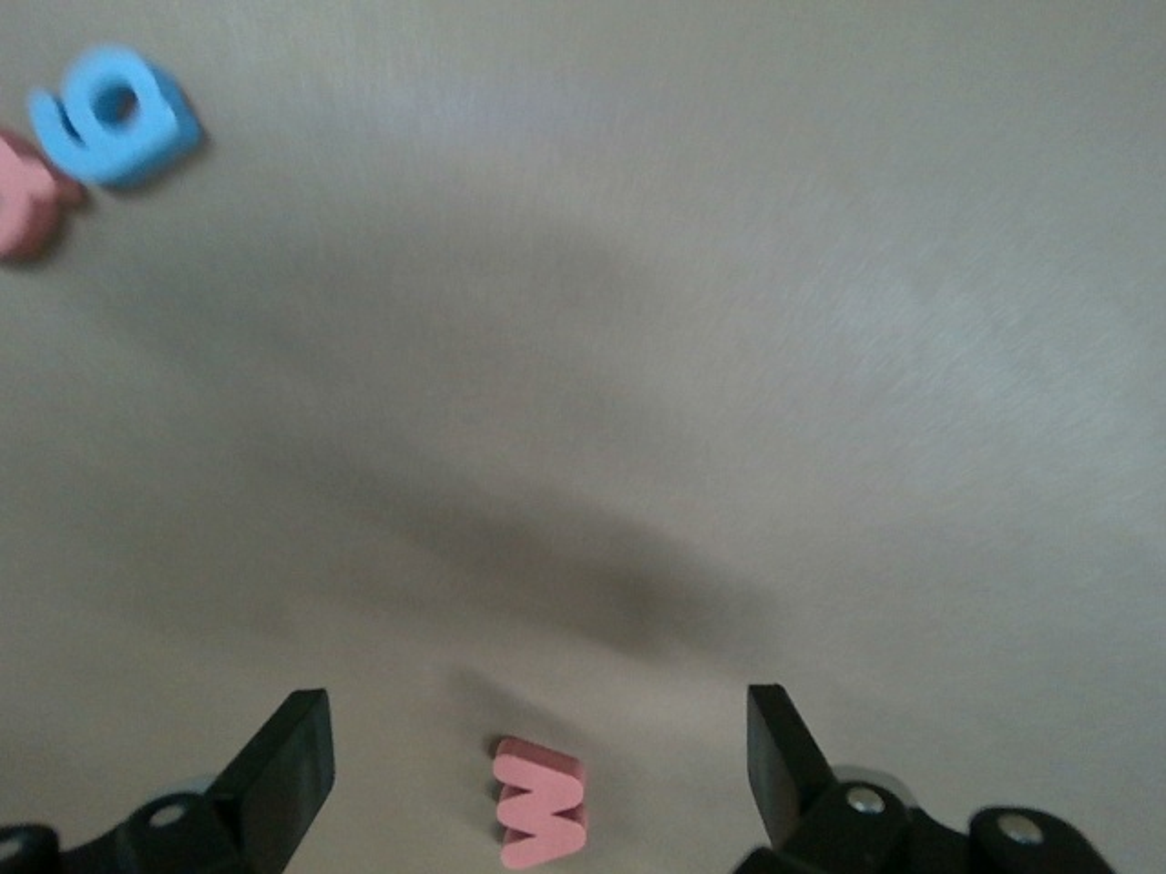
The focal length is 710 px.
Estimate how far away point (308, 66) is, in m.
0.16
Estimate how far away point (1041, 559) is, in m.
0.17
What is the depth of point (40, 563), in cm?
19.4
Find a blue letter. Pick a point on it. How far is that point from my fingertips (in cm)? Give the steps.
Where the fingertips would meet: pixel (540, 696), depth ~ 16.4 cm
Blue letter: pixel (119, 113), depth ~ 16.6 cm
Forward = object depth - fingertip depth = 16.6 - 16.4 = 0.2 cm
Right of the fingertips ~ -10.1 cm
Down from the fingertips ~ -13.8 cm
Straight-line distance = sqrt(forward**2 + right**2 + down**2) = sqrt(0.2**2 + (-10.1)**2 + (-13.8)**2) = 17.1 cm
